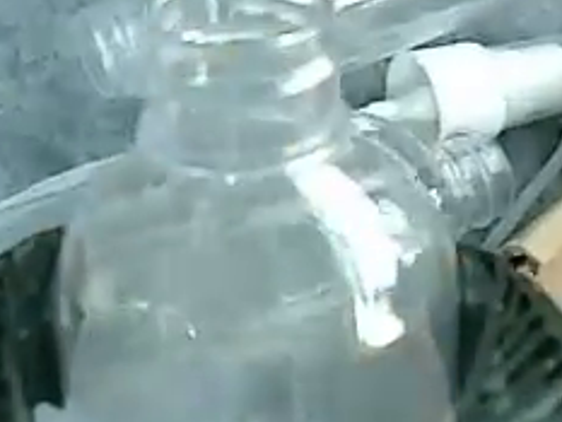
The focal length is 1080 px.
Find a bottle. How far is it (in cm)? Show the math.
Pixel: (259, 264)
Edge pixels: (58, 308), (454, 314)
Size in the image = √((454 - 58)² + (314 - 308)²) = 396 px
Actual size ≈ 4.3 cm
Distance from the camera = focal length · actual size / size in the image = 1080 · 4.3 / 396 = 11.7 cm
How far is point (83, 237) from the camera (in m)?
0.120
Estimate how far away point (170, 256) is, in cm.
11.4
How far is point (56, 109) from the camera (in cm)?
22.0
